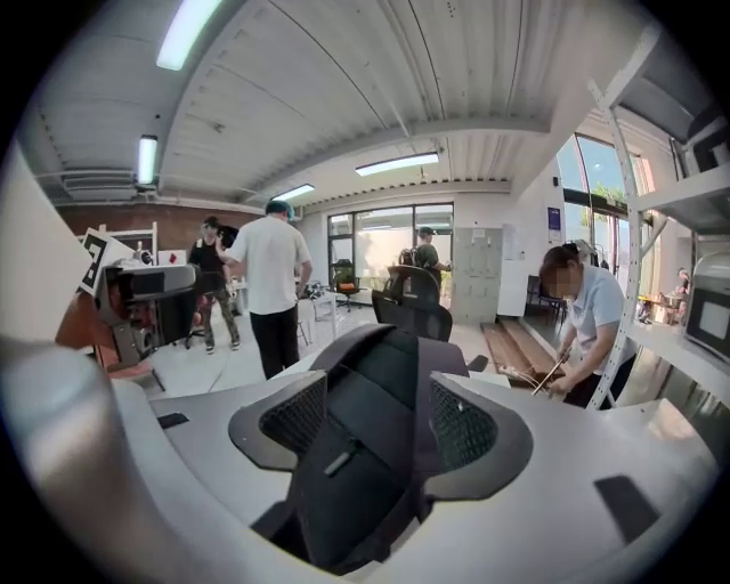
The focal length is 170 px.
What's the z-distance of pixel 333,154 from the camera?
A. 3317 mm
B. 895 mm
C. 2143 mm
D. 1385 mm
C
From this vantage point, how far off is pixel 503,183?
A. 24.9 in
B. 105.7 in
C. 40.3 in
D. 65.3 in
B
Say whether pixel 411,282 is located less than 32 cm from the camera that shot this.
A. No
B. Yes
A
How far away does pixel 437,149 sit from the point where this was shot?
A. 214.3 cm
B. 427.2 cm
A
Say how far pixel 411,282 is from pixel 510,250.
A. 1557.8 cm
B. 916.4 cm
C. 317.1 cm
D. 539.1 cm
C
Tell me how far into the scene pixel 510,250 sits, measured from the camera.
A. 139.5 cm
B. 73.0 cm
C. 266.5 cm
C
